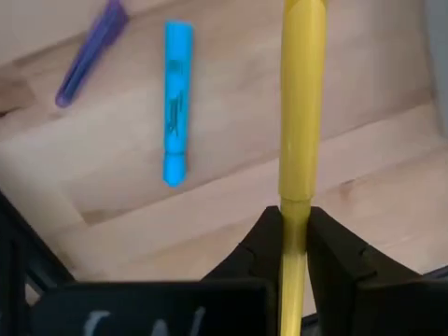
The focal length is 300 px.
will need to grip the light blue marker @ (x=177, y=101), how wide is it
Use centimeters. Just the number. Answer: 1.7
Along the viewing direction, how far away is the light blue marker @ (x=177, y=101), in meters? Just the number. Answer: 0.216
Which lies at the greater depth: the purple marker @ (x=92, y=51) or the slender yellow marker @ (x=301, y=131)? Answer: purple marker
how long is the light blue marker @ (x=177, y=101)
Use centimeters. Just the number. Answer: 12.0
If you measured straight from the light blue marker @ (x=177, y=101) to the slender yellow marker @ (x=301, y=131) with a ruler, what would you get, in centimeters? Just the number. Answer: 15.9
